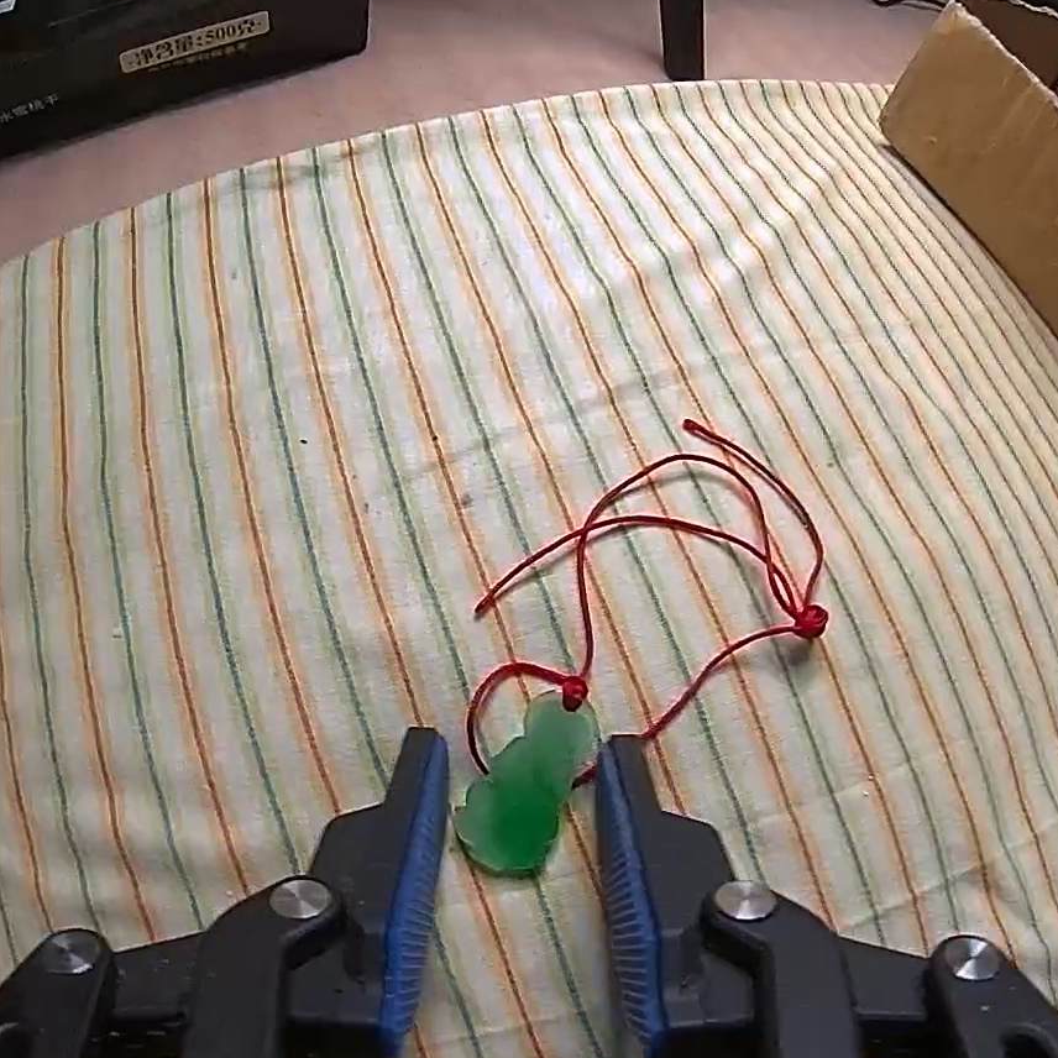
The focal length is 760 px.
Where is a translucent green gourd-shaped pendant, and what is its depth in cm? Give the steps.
Location: (527, 797)
Opposite edges: (487, 873), (560, 702)
Apparent size = √((560 − 487)² + (873 − 702)²) = 186 px
Physical size ≈ 3.1 cm
Depth = focal length × physical size / apparent size = 760 × 3.1 / 186 = 12.7 cm
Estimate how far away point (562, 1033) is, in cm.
10.8
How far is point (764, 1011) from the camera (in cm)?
6.0
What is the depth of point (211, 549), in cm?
13.2
